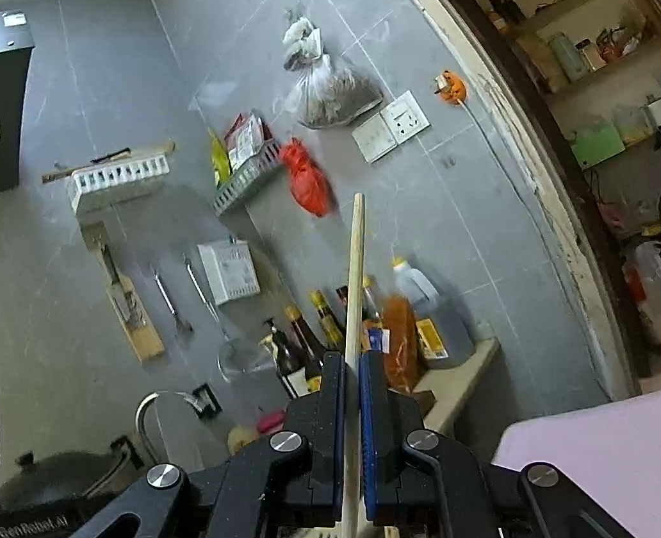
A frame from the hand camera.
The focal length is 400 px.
### Which is closer to where the photo was taken from, the surface at (515, 315) or the surface at (492, 515)?
the surface at (492, 515)

### Which is closer to where the photo was taken from, the surface at (319, 130) or the surface at (139, 397)?
the surface at (139, 397)

### Which is closer to where the photo was taken from, the surface at (628, 485) or the surface at (328, 236)?
the surface at (628, 485)

### Work out how far the surface at (252, 410) is from the camera's viewpoint.
37 inches

### how far apart the surface at (328, 236) and the surface at (319, 130)
11 inches

